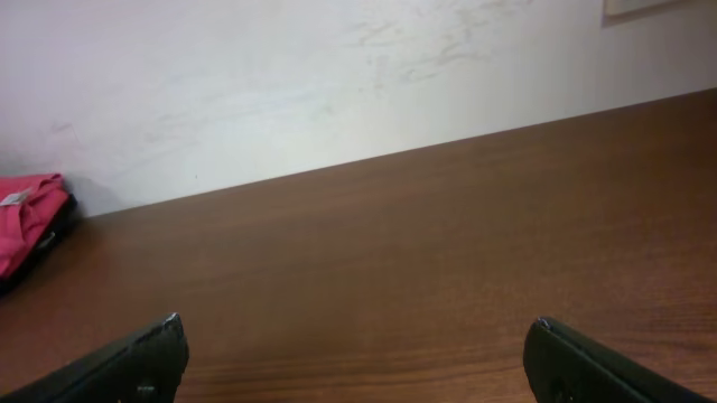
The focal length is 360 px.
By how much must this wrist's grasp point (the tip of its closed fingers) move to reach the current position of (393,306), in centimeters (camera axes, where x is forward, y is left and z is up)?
(23.4, -3.5, -6.1)

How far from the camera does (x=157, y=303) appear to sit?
0.413 meters

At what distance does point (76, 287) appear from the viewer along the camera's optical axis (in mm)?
487

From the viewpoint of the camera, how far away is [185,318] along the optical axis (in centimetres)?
38.0

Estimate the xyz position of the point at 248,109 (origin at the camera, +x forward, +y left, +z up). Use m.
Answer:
(0.599, 0.177, 0.150)

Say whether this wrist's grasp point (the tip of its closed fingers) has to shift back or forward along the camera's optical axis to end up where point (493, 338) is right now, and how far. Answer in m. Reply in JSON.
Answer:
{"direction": "forward", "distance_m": 0.182}

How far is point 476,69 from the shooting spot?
568 mm

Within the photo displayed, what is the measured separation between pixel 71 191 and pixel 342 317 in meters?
0.641

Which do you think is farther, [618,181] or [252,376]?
[618,181]

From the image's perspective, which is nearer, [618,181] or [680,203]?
[680,203]

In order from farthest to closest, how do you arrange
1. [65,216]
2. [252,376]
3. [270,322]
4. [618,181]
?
[65,216] > [618,181] > [270,322] > [252,376]

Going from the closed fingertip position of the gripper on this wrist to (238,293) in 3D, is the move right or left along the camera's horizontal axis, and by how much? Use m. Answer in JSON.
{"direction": "left", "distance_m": 0.127}

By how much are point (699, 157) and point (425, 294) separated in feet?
1.228

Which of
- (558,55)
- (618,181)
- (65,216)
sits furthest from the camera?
(65,216)

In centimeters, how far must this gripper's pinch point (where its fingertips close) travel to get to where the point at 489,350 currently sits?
21.5

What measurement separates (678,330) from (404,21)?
1.579ft

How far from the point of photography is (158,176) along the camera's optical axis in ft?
2.164

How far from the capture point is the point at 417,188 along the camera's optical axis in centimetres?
50.4

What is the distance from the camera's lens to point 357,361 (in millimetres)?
287

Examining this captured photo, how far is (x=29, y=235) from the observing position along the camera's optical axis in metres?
0.544

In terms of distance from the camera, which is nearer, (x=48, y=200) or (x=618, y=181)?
(x=618, y=181)

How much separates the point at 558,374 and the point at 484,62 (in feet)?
1.858

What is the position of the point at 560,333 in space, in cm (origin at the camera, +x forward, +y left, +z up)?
(8.1, -4.6, -3.0)

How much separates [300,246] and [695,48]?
26.22 inches

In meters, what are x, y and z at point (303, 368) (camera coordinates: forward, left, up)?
(0.293, 0.042, -0.137)

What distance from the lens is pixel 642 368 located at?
6.5cm
